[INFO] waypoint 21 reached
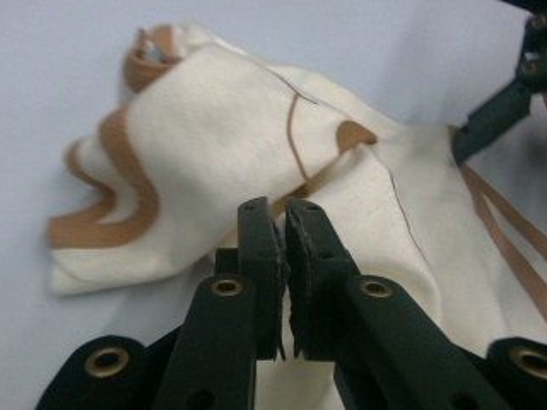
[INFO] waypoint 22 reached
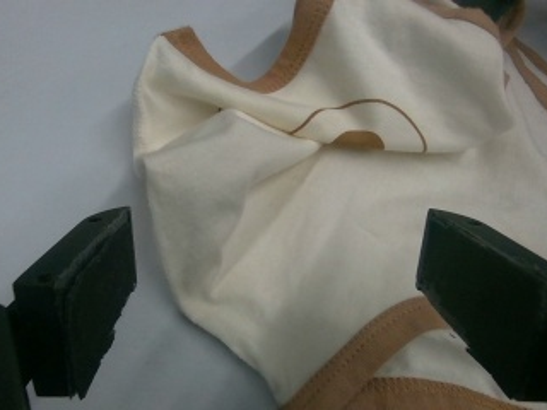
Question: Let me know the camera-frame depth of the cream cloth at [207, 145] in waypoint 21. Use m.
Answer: 0.130

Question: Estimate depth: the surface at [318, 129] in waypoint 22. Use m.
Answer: 0.169

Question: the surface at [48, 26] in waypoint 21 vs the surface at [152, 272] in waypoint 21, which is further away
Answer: surface at [48, 26] in waypoint 21

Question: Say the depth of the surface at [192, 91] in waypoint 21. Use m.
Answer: 0.135

